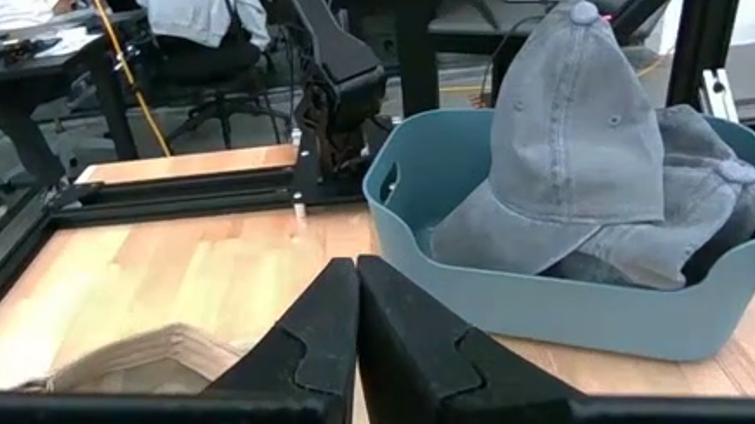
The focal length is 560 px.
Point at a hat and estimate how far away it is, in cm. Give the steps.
Pixel: (571, 183)
Endpoints: (524, 274), (625, 59)
Size in the image = √((625 − 524)² + (274 − 59)²) = 238 px
True size ≈ 15.9 cm
Depth = focal length × true size ÷ size in the image = 560 × 15.9 ÷ 238 = 37.4 cm
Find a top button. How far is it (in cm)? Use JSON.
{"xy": [584, 13], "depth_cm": 37.9}
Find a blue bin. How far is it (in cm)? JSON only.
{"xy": [660, 325], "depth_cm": 36.9}
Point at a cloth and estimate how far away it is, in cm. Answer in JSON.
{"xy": [183, 0], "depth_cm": 281.8}
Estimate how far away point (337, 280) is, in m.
0.093
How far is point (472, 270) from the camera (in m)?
0.397
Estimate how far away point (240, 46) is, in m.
2.955
